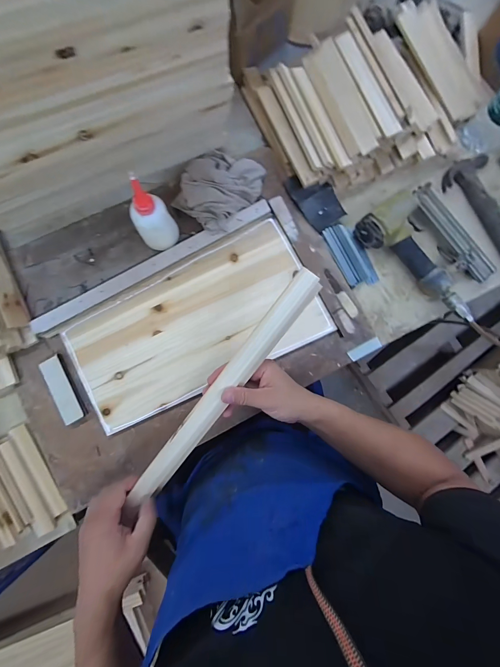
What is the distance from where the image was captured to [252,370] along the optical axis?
0.383 metres

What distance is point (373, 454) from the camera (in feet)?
1.331

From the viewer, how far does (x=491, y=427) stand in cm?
107.2

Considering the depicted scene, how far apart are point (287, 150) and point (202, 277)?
0.279m

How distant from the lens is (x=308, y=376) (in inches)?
19.80

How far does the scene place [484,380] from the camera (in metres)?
1.074

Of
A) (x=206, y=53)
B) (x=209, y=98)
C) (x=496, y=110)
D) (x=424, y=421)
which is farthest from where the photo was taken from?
(x=424, y=421)

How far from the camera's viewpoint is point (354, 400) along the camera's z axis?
118.8 cm

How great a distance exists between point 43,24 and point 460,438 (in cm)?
150.9

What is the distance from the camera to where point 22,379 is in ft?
1.544

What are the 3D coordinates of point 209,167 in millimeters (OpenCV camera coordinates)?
(-74, -302, 515)

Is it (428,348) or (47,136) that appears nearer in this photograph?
(47,136)

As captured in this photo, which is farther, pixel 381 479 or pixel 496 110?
pixel 496 110

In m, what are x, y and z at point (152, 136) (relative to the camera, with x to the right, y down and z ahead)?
(-0.159, -0.319, 0.458)

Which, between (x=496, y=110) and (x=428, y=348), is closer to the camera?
(x=496, y=110)

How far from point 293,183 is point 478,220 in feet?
1.225

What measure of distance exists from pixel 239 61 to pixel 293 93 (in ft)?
0.395

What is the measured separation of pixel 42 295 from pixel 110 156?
0.259 metres

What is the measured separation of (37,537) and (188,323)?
1.328ft

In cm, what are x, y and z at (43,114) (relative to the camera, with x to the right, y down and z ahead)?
(-25.1, -26.7, 34.4)

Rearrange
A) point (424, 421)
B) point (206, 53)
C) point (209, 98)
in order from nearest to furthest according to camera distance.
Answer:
1. point (206, 53)
2. point (209, 98)
3. point (424, 421)

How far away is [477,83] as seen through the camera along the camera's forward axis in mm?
567

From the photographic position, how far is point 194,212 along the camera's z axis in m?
0.507
